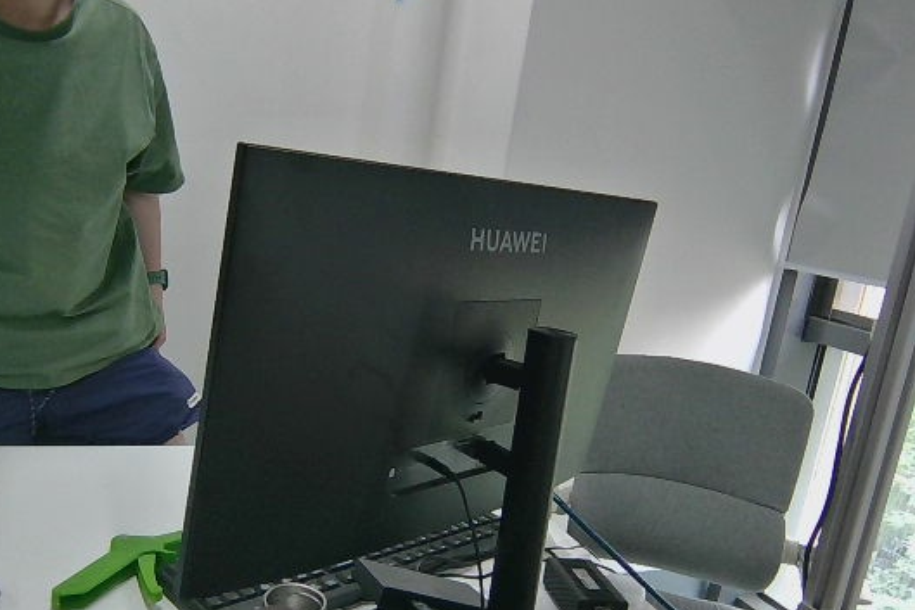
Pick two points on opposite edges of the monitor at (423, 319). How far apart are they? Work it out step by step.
Real size ≈ 31.4 cm
Edge pixels: (390, 545), (446, 173)
Size in the image = √((446 − 390)² + (545 − 173)²) = 376 px
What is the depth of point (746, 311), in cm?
223.7
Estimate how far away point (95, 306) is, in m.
1.18
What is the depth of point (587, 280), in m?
0.77
